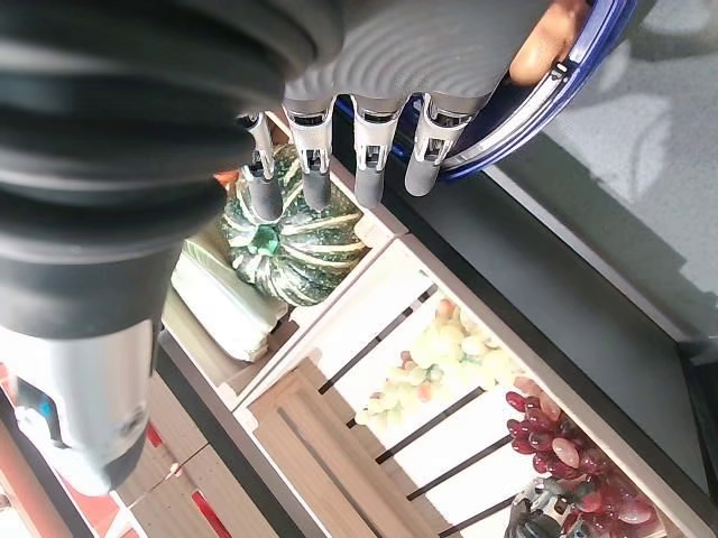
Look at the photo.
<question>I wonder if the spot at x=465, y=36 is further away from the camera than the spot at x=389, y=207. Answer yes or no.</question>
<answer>No.</answer>
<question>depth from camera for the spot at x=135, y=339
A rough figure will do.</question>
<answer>7 cm.</answer>
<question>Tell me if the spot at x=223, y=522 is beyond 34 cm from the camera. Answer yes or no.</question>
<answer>Yes.</answer>
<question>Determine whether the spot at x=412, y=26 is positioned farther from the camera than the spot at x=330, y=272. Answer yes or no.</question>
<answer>No.</answer>
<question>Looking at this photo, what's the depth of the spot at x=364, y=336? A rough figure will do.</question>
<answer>59 cm.</answer>
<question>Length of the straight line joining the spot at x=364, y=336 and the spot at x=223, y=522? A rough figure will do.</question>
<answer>33 cm.</answer>
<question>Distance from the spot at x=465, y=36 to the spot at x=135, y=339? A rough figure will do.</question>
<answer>9 cm.</answer>
